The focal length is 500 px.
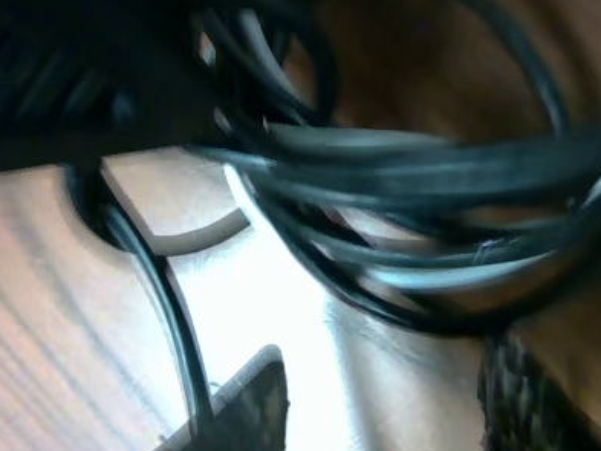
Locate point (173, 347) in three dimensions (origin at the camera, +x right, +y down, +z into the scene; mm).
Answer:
(-35, 35, 149)

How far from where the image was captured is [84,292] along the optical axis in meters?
0.157

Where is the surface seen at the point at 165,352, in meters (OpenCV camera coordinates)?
(-0.038, 0.036, 0.150)

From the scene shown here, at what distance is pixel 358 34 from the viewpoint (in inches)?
4.87

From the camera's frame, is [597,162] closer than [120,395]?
Yes

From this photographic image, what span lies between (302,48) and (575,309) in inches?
3.71

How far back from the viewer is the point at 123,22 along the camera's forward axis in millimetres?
65

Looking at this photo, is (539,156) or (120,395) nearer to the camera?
(539,156)

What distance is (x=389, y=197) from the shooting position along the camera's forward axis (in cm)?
9.0

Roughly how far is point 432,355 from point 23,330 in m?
0.124

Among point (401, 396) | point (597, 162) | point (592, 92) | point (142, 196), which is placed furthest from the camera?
point (142, 196)

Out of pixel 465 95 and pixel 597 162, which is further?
pixel 465 95

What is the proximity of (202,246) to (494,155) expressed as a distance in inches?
3.42

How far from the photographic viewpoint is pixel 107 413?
0.519ft

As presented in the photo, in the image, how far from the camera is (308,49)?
0.399 feet

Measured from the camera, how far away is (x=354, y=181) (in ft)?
0.300

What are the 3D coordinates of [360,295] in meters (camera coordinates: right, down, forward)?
(0.015, 0.017, 0.123)

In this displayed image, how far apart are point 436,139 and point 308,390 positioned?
7.5cm

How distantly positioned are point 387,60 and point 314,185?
4.8 cm

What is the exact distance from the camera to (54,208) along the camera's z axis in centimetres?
15.8

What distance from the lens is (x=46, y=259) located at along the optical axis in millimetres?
161

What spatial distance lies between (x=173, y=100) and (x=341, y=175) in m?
0.032

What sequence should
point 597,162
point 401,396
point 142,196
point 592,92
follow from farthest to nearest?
point 142,196 > point 401,396 > point 592,92 > point 597,162
